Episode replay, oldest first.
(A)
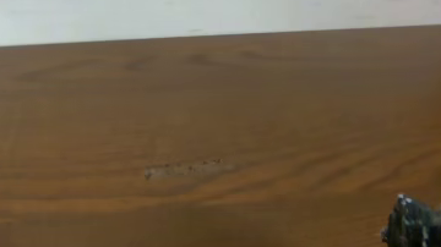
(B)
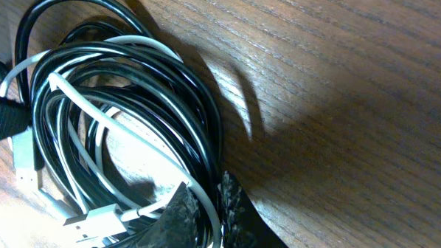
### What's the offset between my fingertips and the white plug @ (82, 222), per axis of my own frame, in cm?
To get to the white plug @ (82, 222): 5.4 cm to the left, 1.6 cm down and 0.3 cm forward.

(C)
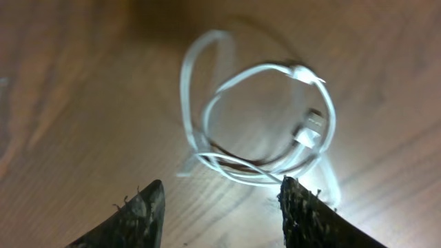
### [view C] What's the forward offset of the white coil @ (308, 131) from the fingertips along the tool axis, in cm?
Estimated 9.3 cm.

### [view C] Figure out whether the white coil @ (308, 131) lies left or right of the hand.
That's right.

